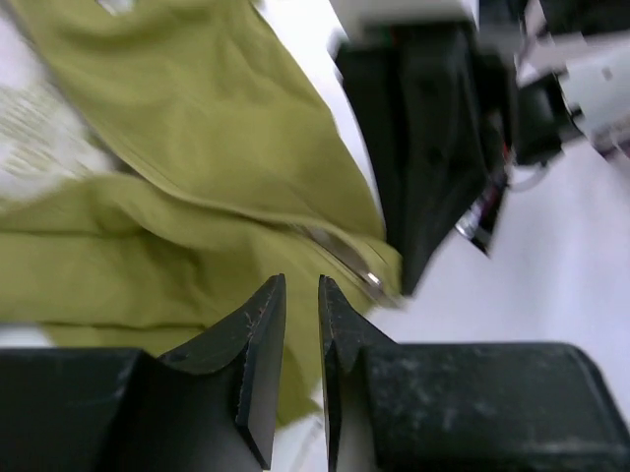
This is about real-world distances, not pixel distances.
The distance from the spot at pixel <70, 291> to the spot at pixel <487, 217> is 19in.
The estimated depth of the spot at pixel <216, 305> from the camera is 12in.
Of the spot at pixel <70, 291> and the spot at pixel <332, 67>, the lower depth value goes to the spot at pixel <70, 291>.
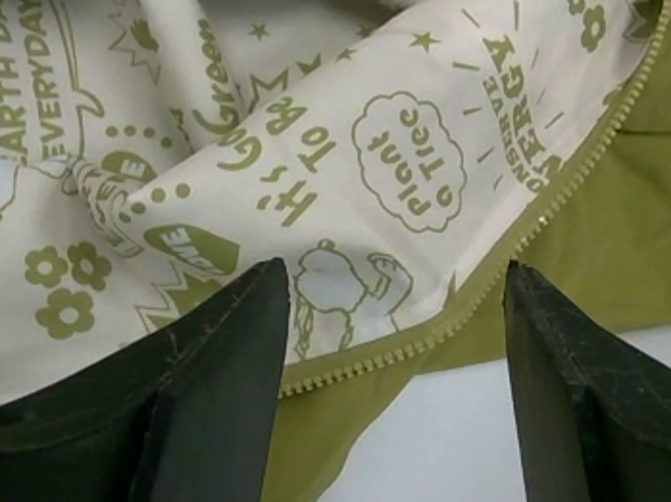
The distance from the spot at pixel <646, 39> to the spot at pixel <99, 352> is 9in.
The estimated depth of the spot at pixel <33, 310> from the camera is 10in.
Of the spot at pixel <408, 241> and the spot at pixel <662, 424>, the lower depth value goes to the spot at pixel <662, 424>.
